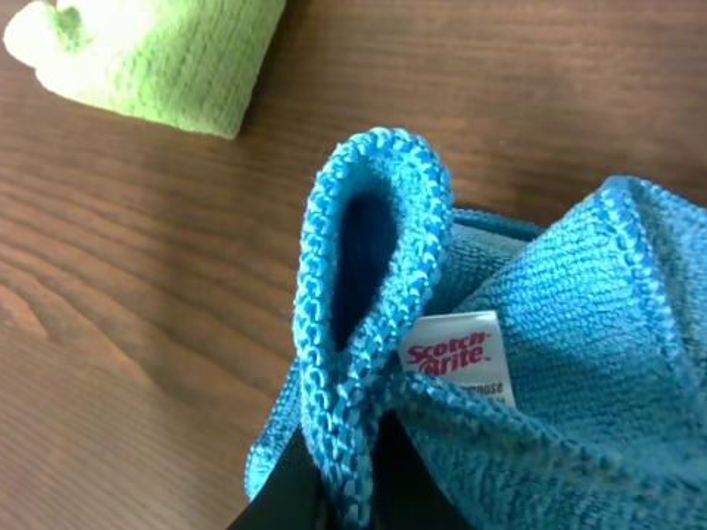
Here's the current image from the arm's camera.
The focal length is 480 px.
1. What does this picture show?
A dark gripper at the bottom edge is pinching up a fold of a blue cloth on a brown wooden surface, with a bright green cloth item in the upper left corner.
2. What's the range from the camera to the white label @ column 454, row 354 in m?
Roughly 0.120 m.
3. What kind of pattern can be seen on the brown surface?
Wood grain
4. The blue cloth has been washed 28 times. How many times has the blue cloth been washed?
The blue cloth has been washed 28 times.
